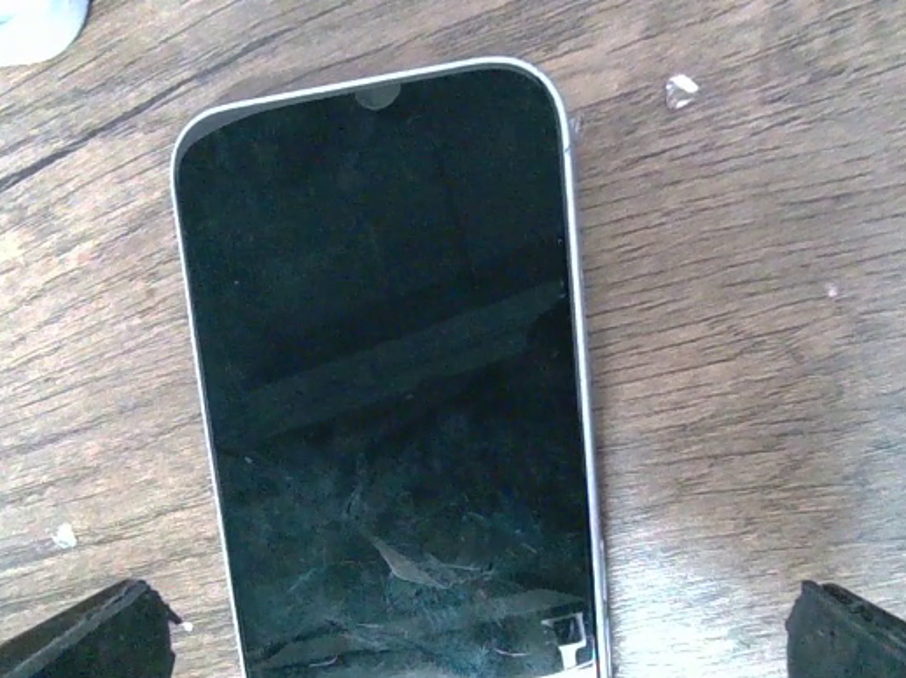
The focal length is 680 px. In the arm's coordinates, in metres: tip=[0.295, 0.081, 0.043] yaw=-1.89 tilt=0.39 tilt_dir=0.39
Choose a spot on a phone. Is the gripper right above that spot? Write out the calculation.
Phone: at (378, 240)
Going straight down, the gripper lands at: (514, 556)
Error right in the picture: about -0.023 m
Error up in the picture: about 0.054 m
Picture right, in the arm's axes = (cos(yaw), sin(yaw)) = (cos(-1.89), sin(-1.89)) = (-0.314, -0.949)
Picture up, in the arm's axes = (-sin(yaw), cos(yaw)) = (0.949, -0.314)
Move = error right * picture right + error up * picture up = -0.023 * (-0.314, -0.949) + 0.054 * (0.949, -0.314) = (0.058, 0.005) m
Goal = tip + move = (0.295, 0.081) + (0.058, 0.005) = (0.353, 0.086) m
Distance to move = sqrt(0.058^2 + 0.005^2) = 0.058 m
Lined up (within 0.02 m)? 0.058 >= 0.02, so no
